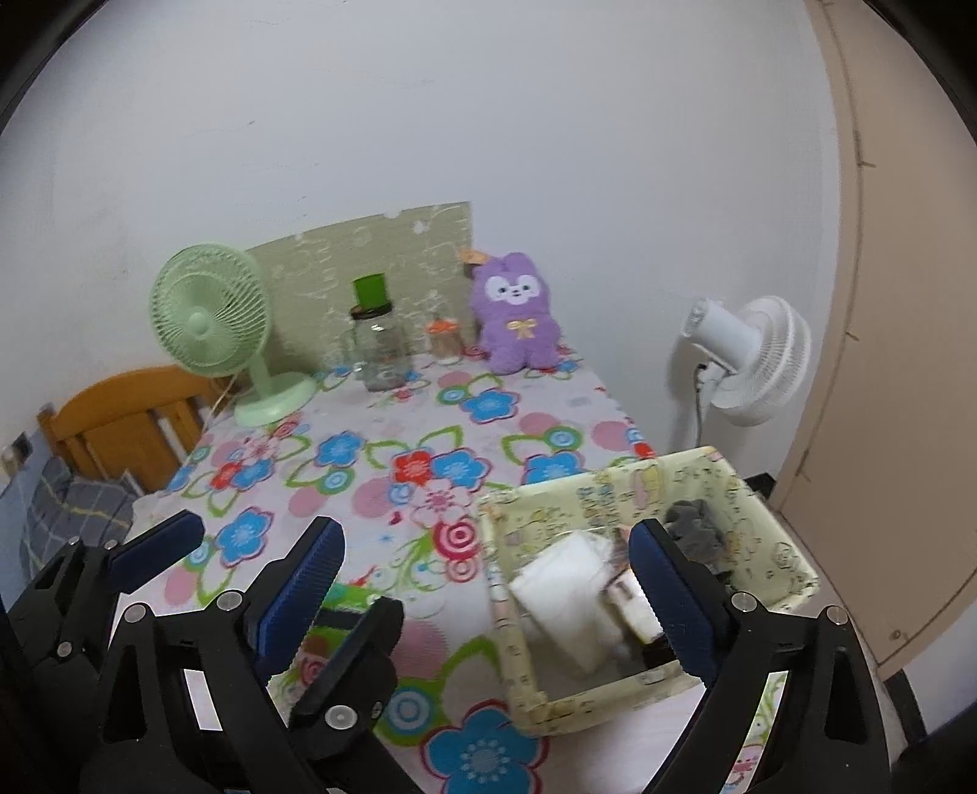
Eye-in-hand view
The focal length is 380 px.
Q1. Reading the photo row by row from the bottom, which of the purple plush bunny located at (516, 311) or the grey sock located at (693, 529) would you reach first?
a) the grey sock
b) the purple plush bunny
A1. a

Q2. In a photo editor, should I drag the purple plush bunny located at (516, 311) left or right to bring it horizontally closer to the grey sock located at (693, 529)?
a) left
b) right
A2. b

Q3. The yellow cartoon-print fabric bin located at (776, 538) should sit in the middle of the final image. Trimming is not allowed, only adding canvas: which side, left or right?
a) right
b) left
A3. a

Q4. To tow the grey sock located at (693, 529) over to the purple plush bunny located at (516, 311), which way should the robot drag it, right or left?
a) right
b) left
A4. b

